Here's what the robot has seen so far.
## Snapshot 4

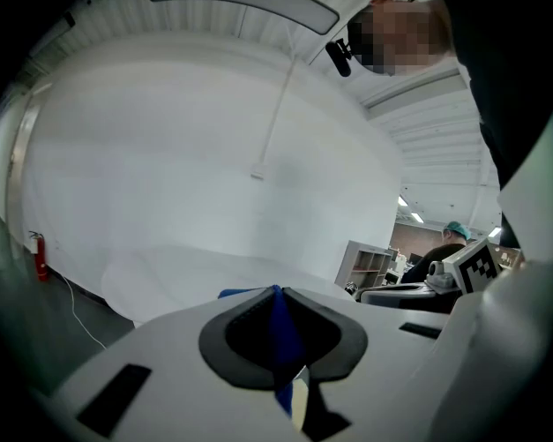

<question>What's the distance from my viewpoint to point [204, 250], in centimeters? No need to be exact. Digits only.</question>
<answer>79</answer>
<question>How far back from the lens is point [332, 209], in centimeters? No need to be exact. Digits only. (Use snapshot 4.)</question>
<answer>109</answer>
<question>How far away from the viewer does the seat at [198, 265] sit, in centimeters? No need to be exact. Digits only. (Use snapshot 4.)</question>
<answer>63</answer>
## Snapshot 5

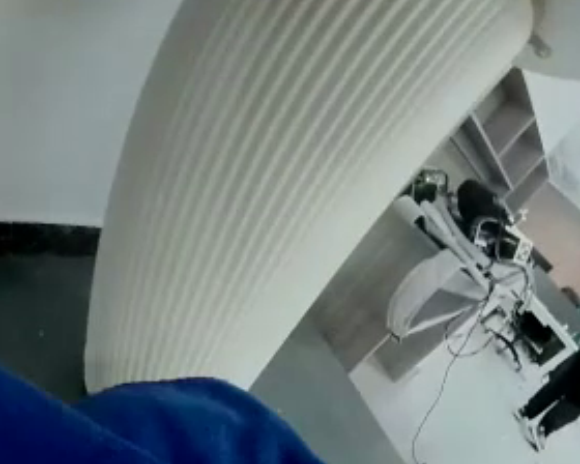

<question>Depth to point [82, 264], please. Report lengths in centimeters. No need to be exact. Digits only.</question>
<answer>69</answer>
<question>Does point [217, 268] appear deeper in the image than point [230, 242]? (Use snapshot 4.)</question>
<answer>Nope</answer>
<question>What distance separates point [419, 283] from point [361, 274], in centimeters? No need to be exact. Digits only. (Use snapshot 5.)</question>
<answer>28</answer>
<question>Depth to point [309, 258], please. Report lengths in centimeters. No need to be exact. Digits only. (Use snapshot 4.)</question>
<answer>108</answer>
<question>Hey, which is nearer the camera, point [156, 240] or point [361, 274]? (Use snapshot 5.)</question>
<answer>point [156, 240]</answer>
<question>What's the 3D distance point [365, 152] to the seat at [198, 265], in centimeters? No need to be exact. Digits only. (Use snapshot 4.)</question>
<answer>173</answer>
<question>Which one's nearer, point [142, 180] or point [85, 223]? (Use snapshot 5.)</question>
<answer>point [142, 180]</answer>
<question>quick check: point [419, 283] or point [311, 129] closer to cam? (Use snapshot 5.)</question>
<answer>point [311, 129]</answer>
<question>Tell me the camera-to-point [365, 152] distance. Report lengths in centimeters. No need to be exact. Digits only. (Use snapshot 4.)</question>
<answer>115</answer>
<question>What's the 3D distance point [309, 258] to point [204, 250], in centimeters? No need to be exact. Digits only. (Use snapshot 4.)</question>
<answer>81</answer>
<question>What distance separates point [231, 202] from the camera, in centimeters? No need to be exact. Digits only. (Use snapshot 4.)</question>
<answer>81</answer>
